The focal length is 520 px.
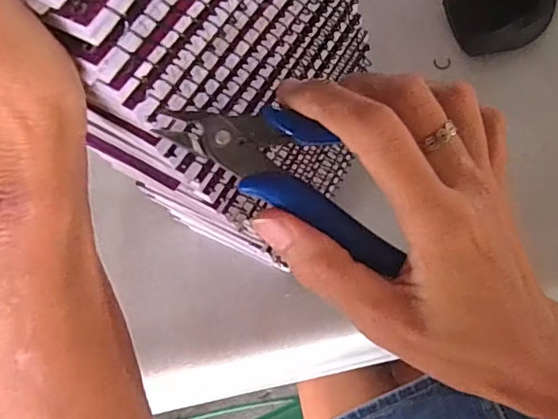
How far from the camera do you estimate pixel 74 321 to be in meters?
0.186

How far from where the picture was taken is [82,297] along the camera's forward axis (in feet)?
0.618

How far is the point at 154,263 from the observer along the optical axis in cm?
39.1

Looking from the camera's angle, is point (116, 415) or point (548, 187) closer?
point (116, 415)

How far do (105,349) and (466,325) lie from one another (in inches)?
4.95

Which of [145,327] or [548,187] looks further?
[145,327]

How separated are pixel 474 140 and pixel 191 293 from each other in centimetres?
23.7

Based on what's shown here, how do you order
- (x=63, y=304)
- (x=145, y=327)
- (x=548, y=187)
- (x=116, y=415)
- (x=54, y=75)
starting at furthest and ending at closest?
(x=145, y=327) > (x=548, y=187) > (x=116, y=415) > (x=63, y=304) > (x=54, y=75)

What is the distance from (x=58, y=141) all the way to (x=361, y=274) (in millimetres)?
104

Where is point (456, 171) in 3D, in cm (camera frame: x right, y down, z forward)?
(6.5, -1.4, 18.1)

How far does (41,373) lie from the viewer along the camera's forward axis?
18.2 cm

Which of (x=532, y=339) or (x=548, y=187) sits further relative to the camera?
(x=548, y=187)

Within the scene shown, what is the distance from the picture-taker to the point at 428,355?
197mm

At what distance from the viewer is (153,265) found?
0.392m

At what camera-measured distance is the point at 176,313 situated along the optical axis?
1.230 feet

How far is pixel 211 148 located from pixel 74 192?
0.041m

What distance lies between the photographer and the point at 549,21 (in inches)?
14.14

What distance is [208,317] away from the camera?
14.49 inches

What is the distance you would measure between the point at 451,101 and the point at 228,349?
23.3 centimetres

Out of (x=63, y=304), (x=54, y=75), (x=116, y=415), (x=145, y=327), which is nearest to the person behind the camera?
(x=54, y=75)

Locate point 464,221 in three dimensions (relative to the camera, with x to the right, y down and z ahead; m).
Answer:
(0.066, 0.005, 0.176)

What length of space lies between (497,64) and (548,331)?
0.238 meters

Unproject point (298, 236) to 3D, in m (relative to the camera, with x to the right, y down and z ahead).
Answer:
(0.009, 0.009, 0.187)
